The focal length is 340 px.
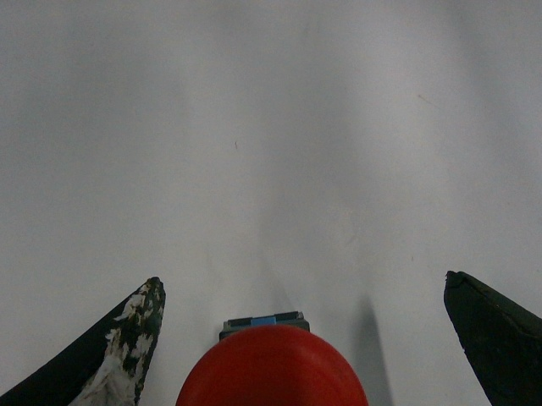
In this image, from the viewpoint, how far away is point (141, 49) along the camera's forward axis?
171 mm

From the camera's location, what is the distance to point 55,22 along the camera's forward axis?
175mm

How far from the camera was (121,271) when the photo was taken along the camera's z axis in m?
0.135

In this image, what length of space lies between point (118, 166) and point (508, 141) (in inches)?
7.01

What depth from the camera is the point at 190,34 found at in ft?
0.570

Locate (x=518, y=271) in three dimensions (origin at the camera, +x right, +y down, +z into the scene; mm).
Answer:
(97, 25, 138)

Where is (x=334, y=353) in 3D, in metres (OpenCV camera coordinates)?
(0.011, 0.030, 0.070)

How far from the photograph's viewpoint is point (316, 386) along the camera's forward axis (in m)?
0.066

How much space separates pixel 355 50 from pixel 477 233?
0.106 m

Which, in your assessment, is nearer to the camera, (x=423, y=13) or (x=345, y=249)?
(x=345, y=249)

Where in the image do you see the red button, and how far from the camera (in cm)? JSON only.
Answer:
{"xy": [273, 368], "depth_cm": 6.7}

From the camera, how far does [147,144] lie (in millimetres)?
155

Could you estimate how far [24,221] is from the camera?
143mm

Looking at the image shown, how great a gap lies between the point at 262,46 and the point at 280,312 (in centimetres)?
12.9

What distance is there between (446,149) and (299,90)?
74 millimetres

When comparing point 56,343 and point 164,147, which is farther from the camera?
point 164,147

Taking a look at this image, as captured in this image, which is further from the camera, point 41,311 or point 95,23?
point 95,23

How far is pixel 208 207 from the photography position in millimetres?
145
